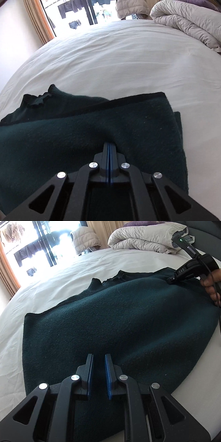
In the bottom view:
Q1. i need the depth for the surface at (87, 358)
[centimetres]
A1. 10 centimetres

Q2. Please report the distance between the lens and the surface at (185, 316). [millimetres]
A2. 147 millimetres

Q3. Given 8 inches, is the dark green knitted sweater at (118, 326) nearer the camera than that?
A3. Yes

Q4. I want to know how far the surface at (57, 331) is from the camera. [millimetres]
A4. 147 millimetres

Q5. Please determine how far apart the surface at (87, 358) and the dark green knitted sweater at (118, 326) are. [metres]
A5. 0.06 metres

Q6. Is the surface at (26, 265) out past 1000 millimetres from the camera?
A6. Yes

